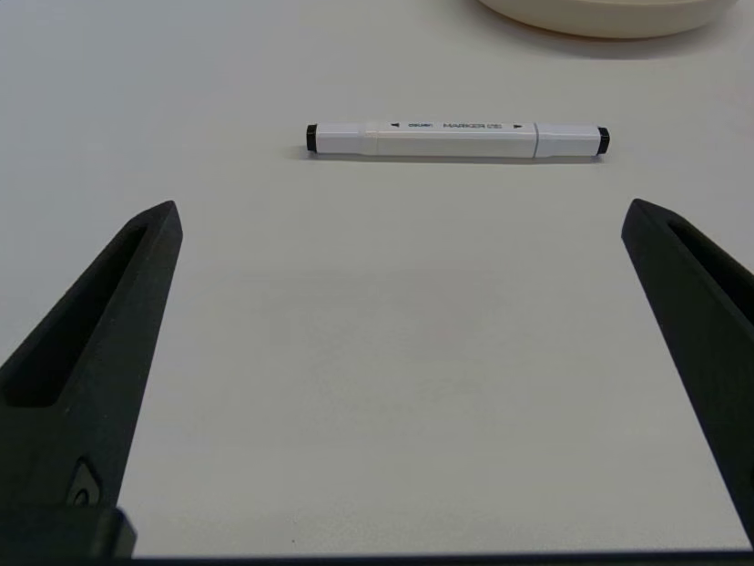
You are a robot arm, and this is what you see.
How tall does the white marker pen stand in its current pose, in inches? 0.6
